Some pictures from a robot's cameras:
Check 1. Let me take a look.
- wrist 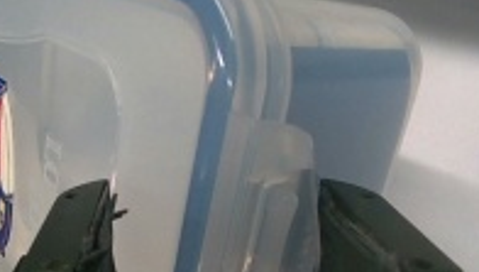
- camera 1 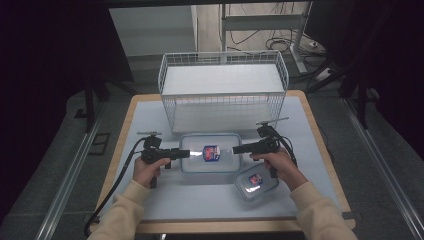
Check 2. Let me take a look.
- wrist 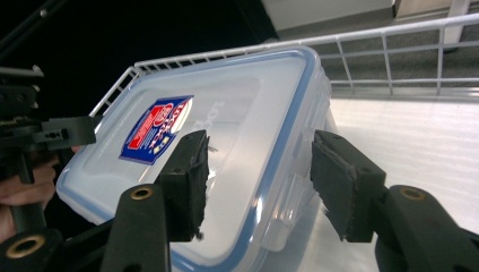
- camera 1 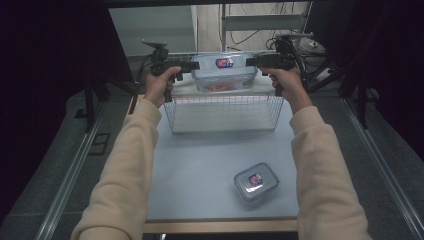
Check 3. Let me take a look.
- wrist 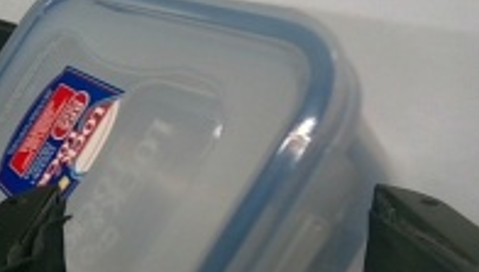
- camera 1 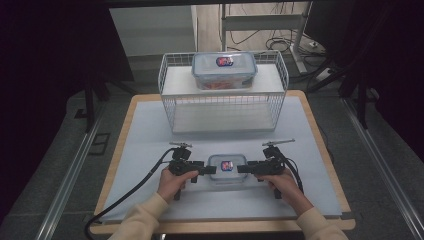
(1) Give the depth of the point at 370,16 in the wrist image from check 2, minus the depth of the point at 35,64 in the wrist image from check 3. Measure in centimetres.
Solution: 121.7 cm.
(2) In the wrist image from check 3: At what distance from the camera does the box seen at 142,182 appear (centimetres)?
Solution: ~10.7 cm.
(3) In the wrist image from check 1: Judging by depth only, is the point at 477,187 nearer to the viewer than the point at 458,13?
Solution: Yes.
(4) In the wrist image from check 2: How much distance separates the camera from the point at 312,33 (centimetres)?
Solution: ~162.4 cm.
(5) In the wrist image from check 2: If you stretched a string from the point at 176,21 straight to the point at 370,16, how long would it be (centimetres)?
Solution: ~106.2 cm.
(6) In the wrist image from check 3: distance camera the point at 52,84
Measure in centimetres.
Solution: ~14.2 cm.
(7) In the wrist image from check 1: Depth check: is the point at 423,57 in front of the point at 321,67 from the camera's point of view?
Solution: No.
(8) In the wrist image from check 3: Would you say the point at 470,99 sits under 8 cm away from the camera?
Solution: No.
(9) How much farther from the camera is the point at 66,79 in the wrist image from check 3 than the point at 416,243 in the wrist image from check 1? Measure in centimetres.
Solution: 6.0 cm.
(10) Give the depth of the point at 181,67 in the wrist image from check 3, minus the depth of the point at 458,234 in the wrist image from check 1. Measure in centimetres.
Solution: -4.3 cm.
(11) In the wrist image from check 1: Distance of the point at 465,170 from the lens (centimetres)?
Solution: ~16.7 cm.
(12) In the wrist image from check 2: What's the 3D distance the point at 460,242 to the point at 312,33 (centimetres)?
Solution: ~177.7 cm.
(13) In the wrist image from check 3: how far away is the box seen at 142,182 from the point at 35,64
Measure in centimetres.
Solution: ~6.7 cm.
